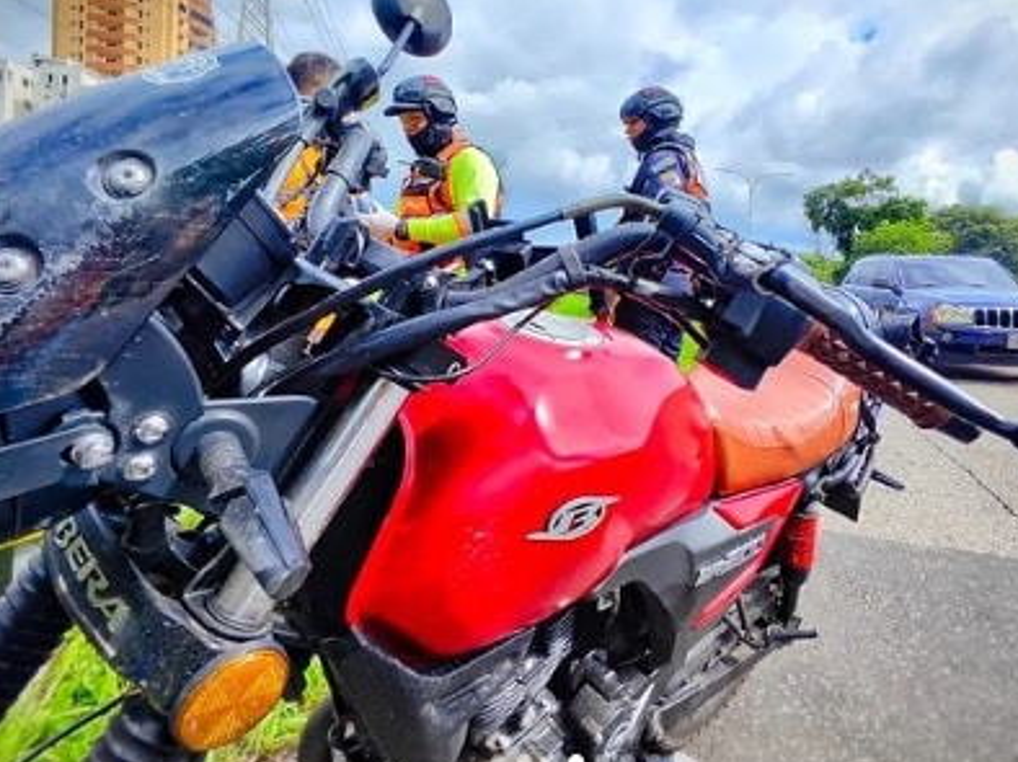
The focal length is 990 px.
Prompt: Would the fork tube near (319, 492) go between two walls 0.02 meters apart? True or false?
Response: False

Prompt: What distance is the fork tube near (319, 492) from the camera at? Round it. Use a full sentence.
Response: Relative to the camera, the fork tube near (319, 492) sits at a depth of 0.75 meters.

